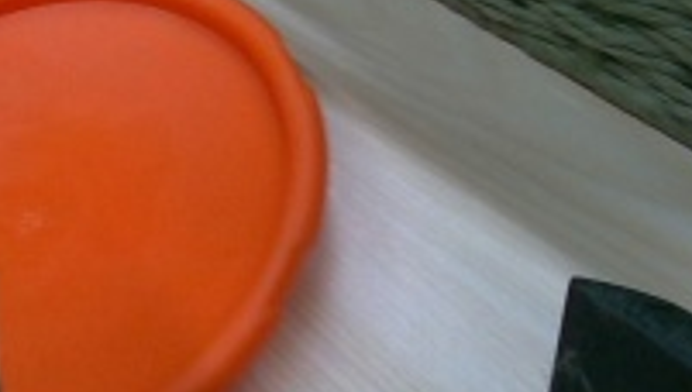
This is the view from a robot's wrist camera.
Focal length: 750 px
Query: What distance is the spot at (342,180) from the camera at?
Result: 18.8 cm.
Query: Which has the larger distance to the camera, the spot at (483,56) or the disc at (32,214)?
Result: The spot at (483,56).
